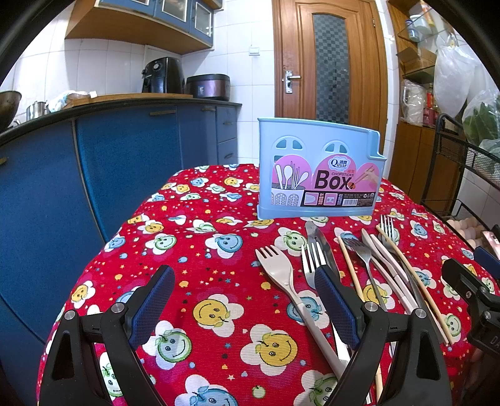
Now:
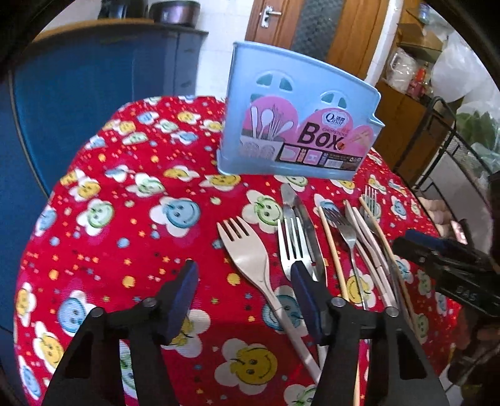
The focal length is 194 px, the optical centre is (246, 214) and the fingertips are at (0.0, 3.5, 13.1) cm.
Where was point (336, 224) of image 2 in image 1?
[354, 248]
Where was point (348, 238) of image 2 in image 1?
[363, 255]
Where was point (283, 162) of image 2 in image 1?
[307, 206]
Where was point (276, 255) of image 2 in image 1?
[301, 270]
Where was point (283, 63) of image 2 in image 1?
[292, 128]
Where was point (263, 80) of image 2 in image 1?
[280, 144]
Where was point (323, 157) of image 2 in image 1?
[339, 198]
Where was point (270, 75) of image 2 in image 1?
[284, 140]
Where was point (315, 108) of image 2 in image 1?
[322, 158]
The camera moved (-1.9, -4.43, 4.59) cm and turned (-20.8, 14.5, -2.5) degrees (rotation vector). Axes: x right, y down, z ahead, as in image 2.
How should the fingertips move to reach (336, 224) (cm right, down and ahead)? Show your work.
Match in image 1: (354, 248)
Lens distortion: too large to triangulate
Depth by eye ≈ 17.0 cm
Right of the camera ≈ 8.6 cm
Down from the camera ≈ 1.0 cm
Offset = (right, down, depth) - fingertips = (8.6, 1.0, 17.0) - (0.0, 3.5, 13.1) = (8.6, -2.5, 3.9) cm
Between the fingers? no
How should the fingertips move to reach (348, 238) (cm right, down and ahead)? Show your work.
Match in image 1: (363, 255)
Lens distortion: too large to triangulate
Depth by eye ≈ 15.9 cm
Right of the camera ≈ 9.4 cm
Down from the camera ≈ 2.2 cm
Offset = (right, down, depth) - fingertips = (9.4, 2.2, 15.9) - (0.0, 3.5, 13.1) = (9.4, -1.3, 2.8) cm
Between the fingers? no
